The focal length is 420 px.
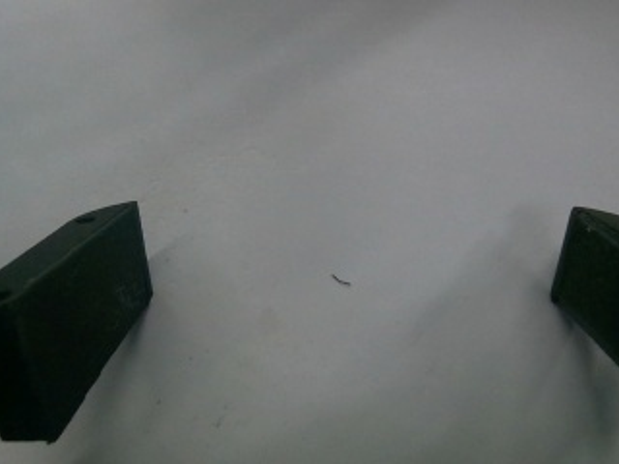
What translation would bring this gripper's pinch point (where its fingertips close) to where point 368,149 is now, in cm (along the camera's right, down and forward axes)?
(0.2, -2.4, 0.3)

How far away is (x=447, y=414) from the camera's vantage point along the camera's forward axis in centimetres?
8.5

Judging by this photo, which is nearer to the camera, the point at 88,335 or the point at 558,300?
the point at 88,335

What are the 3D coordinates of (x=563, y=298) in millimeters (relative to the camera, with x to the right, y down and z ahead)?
(56, 15, 89)

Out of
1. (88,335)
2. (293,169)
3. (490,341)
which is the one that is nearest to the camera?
(88,335)

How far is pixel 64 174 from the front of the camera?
111mm

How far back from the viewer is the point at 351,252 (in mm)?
101

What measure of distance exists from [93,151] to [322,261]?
0.226 ft

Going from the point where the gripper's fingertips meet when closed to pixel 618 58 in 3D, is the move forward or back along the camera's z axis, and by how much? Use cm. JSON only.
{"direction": "forward", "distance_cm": 1.8}

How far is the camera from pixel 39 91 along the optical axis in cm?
12.3

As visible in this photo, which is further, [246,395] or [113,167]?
[113,167]

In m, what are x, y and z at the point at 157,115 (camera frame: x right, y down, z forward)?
(-0.043, -0.033, 0.120)

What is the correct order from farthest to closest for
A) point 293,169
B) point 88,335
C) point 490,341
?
point 293,169 → point 490,341 → point 88,335

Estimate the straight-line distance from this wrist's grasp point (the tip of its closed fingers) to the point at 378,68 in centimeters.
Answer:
5.5

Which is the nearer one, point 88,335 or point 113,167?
point 88,335

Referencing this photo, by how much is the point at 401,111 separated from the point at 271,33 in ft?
0.162

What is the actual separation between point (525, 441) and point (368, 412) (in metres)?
0.032

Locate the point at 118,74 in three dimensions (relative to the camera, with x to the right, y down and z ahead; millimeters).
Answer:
(-56, -47, 126)

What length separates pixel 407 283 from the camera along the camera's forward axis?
97 millimetres

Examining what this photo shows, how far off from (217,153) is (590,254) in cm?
8.9

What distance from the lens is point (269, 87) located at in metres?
0.124

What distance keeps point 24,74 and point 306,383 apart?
0.121 meters

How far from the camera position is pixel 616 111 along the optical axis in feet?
0.394

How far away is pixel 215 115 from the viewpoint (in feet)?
0.391

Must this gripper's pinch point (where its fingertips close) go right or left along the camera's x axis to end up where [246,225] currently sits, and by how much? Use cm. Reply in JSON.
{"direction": "left", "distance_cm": 3.0}

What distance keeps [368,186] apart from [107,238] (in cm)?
6.3

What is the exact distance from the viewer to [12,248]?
0.103 m
